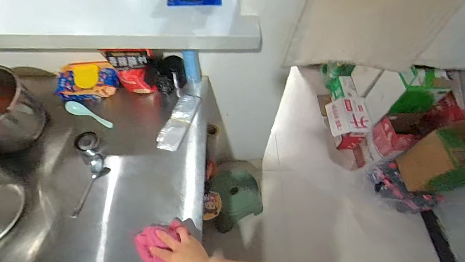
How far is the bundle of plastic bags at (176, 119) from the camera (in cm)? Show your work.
Edges: (192, 95), (163, 149)
True size ≈ 19.7 cm
Size in the image = √((192 − 163)² + (149 − 95)²) = 61 px
Focal length ≈ 250 px
Distance = focal length × true size ÷ size in the image = 250 × 19.7 ÷ 61 = 80.7 cm
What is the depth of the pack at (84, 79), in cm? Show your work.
Edges: (57, 84), (119, 80)
True size ≈ 21.2 cm
Size in the image = √((119 − 57)² + (84 − 80)²) = 62 px
Distance = focal length × true size ÷ size in the image = 250 × 21.2 ÷ 62 = 85.5 cm
